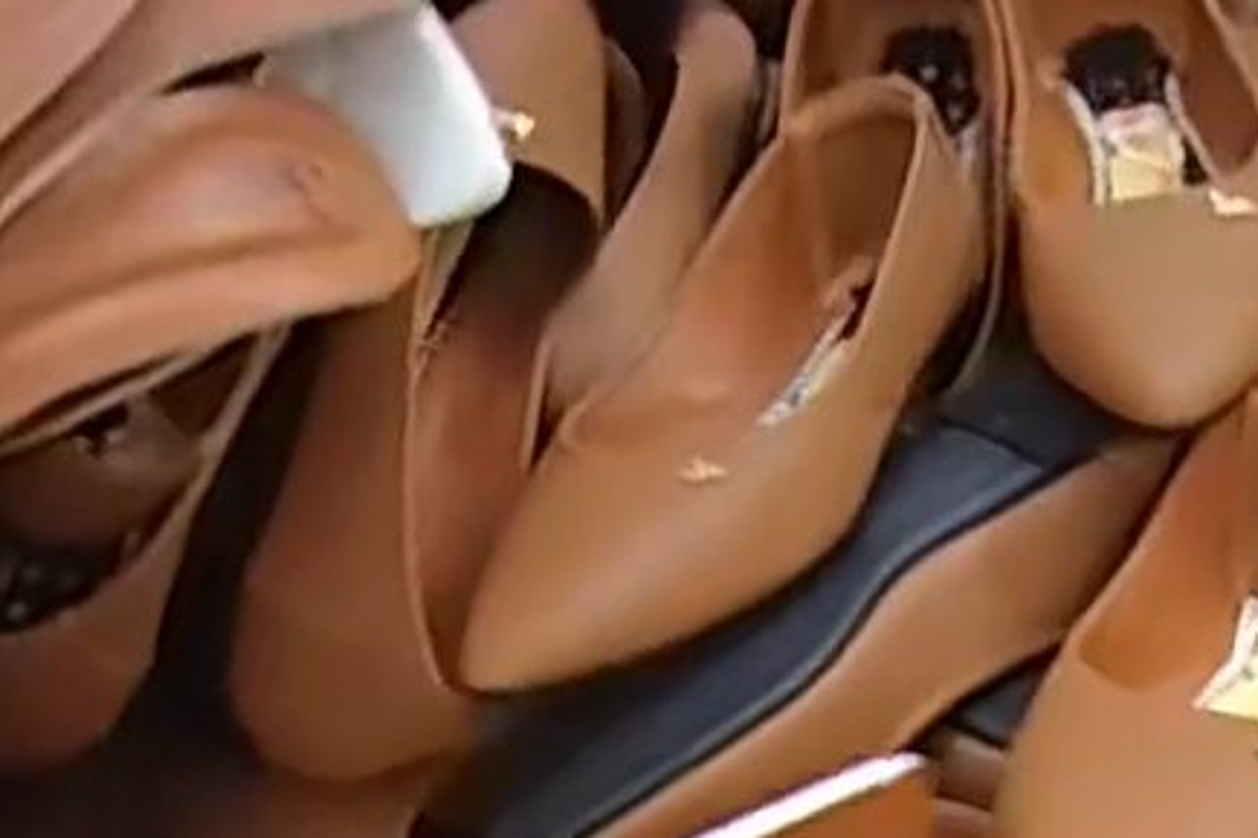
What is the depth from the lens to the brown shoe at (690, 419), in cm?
56.9
